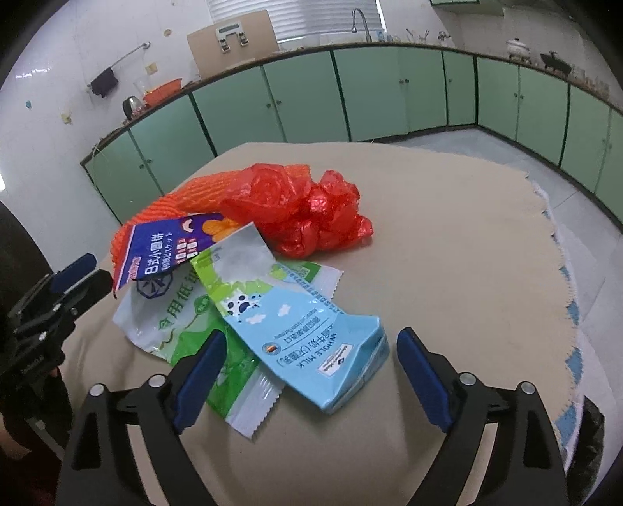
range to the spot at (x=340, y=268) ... 6.5 inches.
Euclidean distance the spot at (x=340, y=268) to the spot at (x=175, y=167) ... 60.3 inches.
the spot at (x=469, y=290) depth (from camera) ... 4.9 inches.
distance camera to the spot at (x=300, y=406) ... 4.2 inches.
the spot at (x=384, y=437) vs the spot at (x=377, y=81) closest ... The spot at (x=384, y=437).
